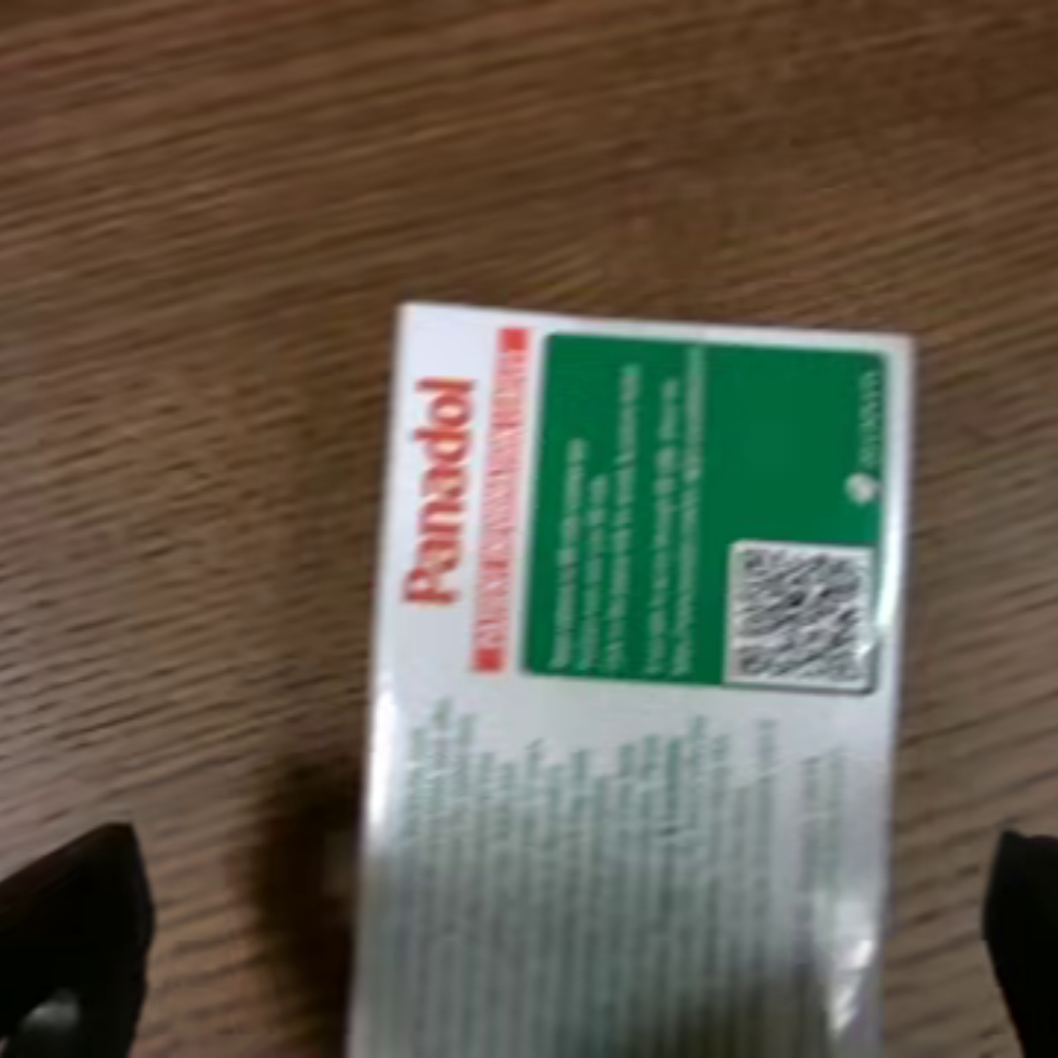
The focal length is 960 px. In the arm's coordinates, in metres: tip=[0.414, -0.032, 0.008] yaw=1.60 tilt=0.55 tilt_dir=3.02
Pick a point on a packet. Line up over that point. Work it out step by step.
Packet: pixel (639, 603)
Where the gripper would land: (591, 875)
Error right in the image ≈ 0.004 m
Error up in the image ≈ 0.027 m
Image right, in the arm's axes = (cos(yaw), sin(yaw)) = (cos(1.60), sin(1.60)) = (-0.029, 1.000)
Image up, in the arm's axes = (-sin(yaw), cos(yaw)) = (-1.000, -0.029)
Move = error right × image right + error up × image up = 0.004 × (-0.029, 1.000) + 0.027 × (-1.000, -0.029) = (-0.027, 0.003) m
New position = tip + move = (0.414, -0.032) + (-0.027, 0.003) = (0.387, -0.029) m
Distance to move = √((-0.027)² + 0.003²) = 0.027 m
Lined up to begin with (within 0.02 m)? 0.027 ≥ 0.02, so no
